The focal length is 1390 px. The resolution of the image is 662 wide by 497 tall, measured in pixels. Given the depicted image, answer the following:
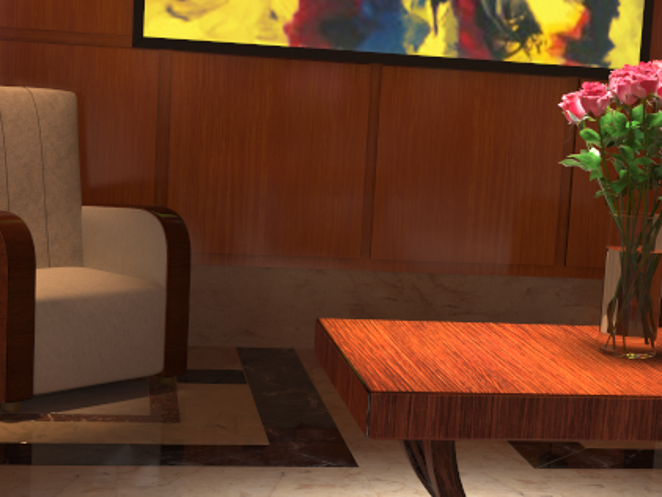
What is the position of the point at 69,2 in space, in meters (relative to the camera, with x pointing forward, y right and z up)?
(5.21, -0.95, 0.90)

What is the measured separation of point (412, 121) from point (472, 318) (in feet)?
2.73

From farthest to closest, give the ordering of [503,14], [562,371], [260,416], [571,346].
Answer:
[503,14] > [260,416] > [571,346] > [562,371]

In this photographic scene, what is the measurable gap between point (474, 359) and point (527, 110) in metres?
2.94

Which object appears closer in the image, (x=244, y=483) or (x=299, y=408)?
(x=244, y=483)

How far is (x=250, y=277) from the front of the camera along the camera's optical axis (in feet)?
17.9

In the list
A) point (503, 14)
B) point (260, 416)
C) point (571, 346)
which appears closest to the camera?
point (571, 346)

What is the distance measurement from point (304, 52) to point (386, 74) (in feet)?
1.12

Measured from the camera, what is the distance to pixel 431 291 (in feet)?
18.2

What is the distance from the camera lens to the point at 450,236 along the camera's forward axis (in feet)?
18.1

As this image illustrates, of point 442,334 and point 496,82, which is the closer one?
point 442,334

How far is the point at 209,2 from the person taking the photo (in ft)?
17.1

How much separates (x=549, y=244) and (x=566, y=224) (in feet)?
0.37

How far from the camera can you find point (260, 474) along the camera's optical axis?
3.73 m

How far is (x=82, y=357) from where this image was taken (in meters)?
4.39

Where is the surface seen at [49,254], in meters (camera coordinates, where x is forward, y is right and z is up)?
(4.74, -0.94, -0.02)

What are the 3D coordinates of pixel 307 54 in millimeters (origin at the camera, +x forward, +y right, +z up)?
(5269, -85, 727)

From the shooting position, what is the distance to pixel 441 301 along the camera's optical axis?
18.3ft

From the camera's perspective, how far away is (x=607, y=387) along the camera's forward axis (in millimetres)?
2483

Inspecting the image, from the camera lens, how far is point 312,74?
211 inches

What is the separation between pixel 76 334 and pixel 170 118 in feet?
4.00

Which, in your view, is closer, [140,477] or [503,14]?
[140,477]

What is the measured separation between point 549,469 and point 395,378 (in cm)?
157
